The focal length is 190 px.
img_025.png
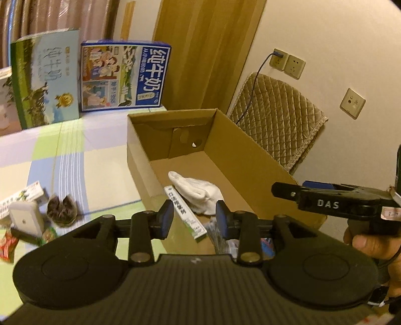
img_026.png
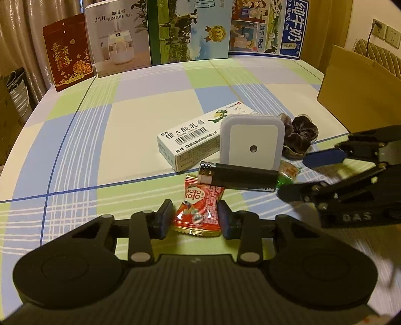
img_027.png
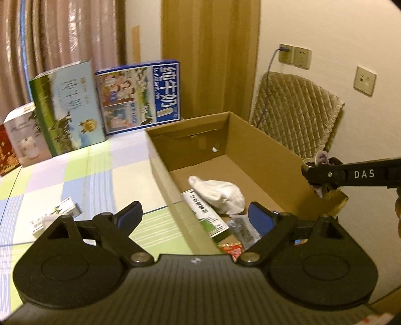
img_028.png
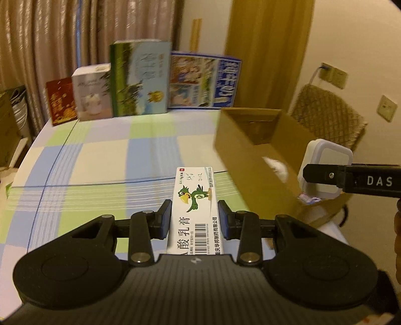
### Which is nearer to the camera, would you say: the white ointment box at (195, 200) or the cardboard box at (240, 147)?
The white ointment box is closest.

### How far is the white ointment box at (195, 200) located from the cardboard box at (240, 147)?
Best guess: 260 millimetres.

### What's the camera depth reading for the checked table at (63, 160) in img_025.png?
Approximately 358 millimetres.

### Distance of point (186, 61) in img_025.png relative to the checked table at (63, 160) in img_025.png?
Close to 578 millimetres.

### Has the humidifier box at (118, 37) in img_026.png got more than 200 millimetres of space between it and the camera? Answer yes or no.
Yes

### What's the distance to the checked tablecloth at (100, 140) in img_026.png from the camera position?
Roughly 230 millimetres.

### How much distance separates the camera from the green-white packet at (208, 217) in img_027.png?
Looks like 313 millimetres.

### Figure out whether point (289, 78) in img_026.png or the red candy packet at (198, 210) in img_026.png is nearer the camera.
The closer one is the red candy packet at (198, 210) in img_026.png.

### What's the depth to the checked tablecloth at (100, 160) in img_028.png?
I'd estimate 452 millimetres.

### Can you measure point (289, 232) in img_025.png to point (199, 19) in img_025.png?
My estimate is 758 millimetres.

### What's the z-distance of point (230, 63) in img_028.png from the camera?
About 647 millimetres.

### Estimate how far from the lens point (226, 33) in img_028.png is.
It's 670 millimetres away.

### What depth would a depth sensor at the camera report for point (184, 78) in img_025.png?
About 736 millimetres.

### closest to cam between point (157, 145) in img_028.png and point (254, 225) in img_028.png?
Closer: point (254, 225) in img_028.png

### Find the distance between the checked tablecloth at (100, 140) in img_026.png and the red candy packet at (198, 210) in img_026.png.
About 168 millimetres, straight-line.

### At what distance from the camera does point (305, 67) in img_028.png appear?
It's 836 millimetres away.

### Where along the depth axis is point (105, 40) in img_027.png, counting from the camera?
1076 millimetres, roughly.

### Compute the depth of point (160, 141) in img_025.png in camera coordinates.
404 millimetres or so.

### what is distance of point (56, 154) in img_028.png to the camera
441 millimetres or so.

